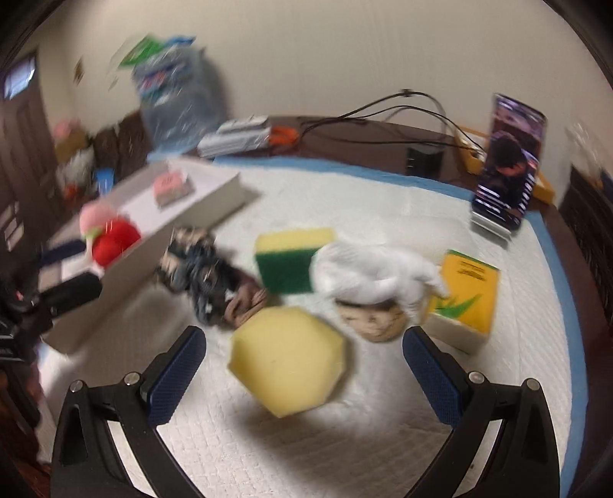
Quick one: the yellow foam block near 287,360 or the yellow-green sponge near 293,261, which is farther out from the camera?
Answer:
the yellow-green sponge
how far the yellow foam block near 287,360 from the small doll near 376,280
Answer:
6.3 centimetres
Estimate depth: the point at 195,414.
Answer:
11.8 centimetres
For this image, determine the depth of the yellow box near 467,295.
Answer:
13.4 centimetres
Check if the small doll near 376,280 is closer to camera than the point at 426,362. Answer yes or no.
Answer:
no
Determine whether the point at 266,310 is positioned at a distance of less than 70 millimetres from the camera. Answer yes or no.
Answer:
no
